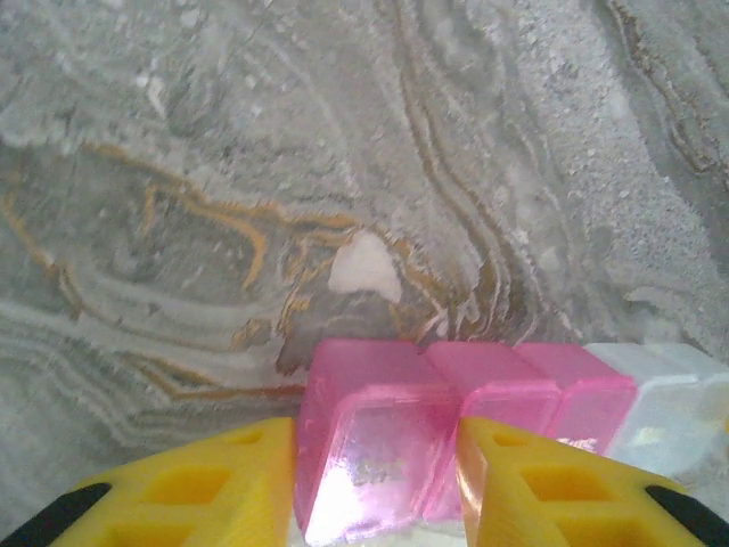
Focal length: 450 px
> Depth to the box at [501, 393], please. Use inches. Number only.
3.7
> Camera distance of the spot at pixel [358, 294]? Use inches. Number only.
4.6
> Which object has the greater depth, the spot at pixel [484, 422] or the spot at pixel [712, 56]?
spot at pixel [712, 56]
> Could you work out the distance between the spot at pixel [358, 294] and the box at [501, 393]? Use inches. Number only.
1.7
